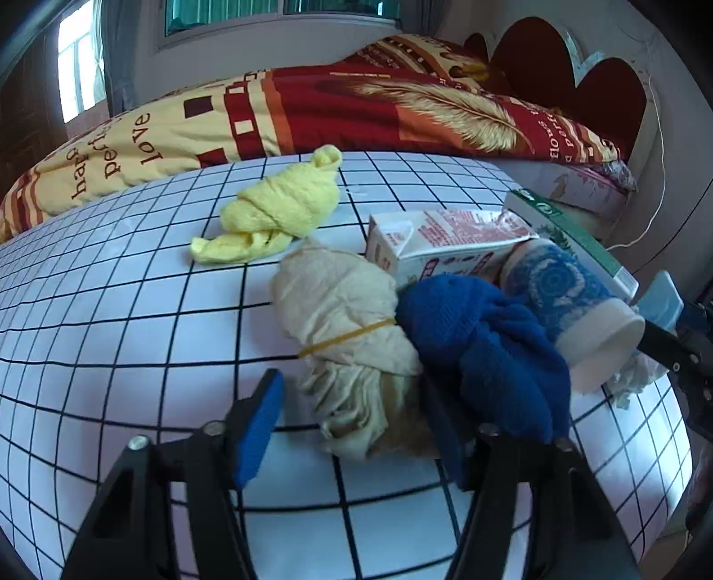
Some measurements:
Going by depth from the camera, is the point at x=200, y=109 the nearer one relative to the point at x=181, y=487? (Y/N) Answer: N
How much more distant than the point at x=295, y=467 is the point at x=197, y=95, in inches? Answer: 7.7 inches
Estimate depth: the point at x=383, y=481. Measure in inches. Answer: 3.9 inches
Length of the straight line joining the point at x=197, y=95 and the point at x=208, y=441, in inches? Answer: 18.4 inches
